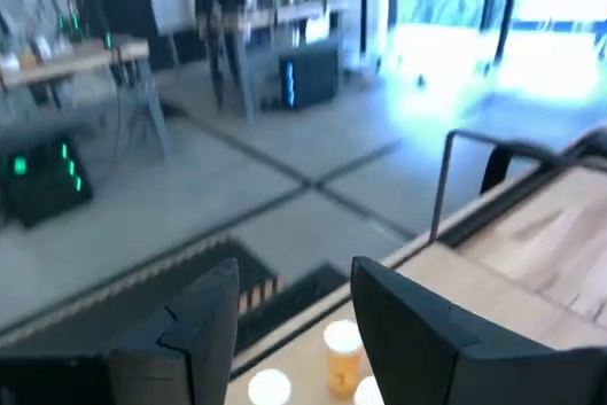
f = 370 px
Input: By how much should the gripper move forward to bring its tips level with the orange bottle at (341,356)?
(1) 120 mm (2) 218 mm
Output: 1
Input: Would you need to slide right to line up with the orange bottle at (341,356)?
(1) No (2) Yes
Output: 2
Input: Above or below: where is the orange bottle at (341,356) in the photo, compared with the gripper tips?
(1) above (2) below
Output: 2
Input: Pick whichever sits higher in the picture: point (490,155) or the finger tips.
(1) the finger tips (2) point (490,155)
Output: 2
